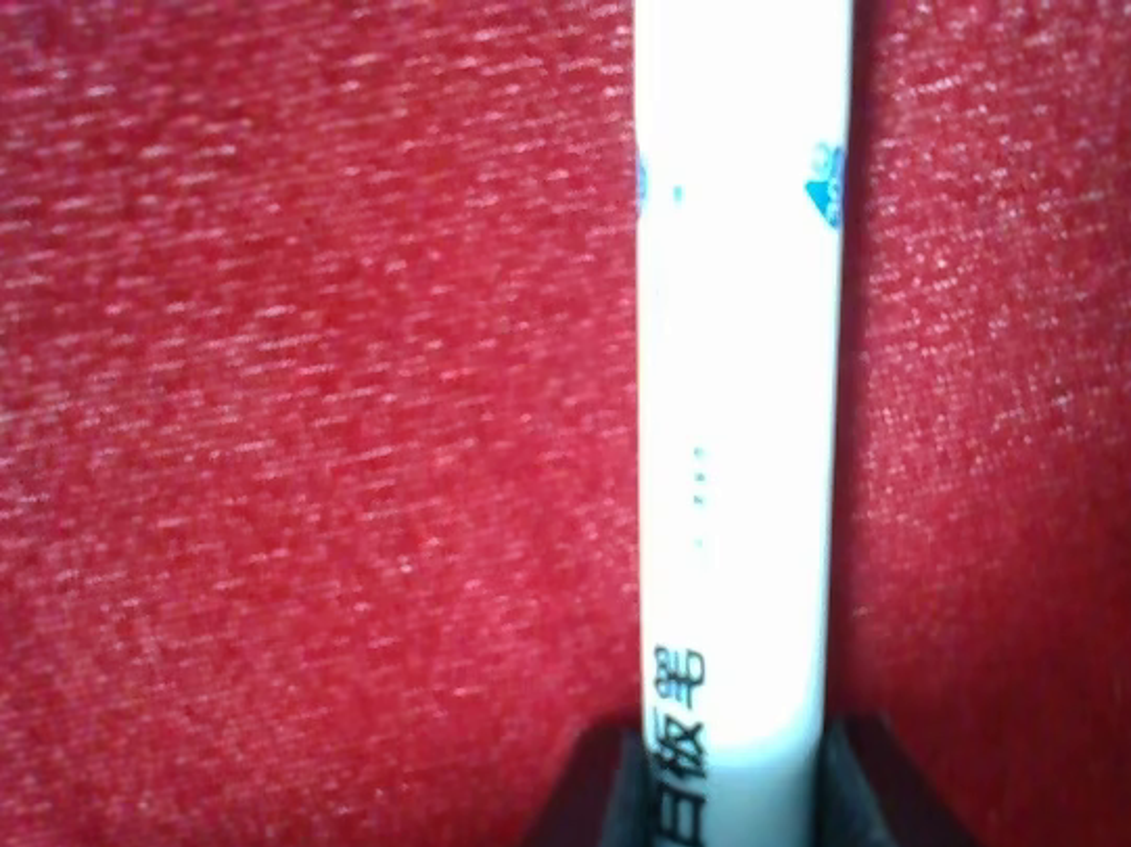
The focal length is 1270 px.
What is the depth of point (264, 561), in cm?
11.1
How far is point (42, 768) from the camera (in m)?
0.11
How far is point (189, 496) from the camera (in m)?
0.11
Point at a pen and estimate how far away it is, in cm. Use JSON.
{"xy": [743, 419], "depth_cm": 9.7}
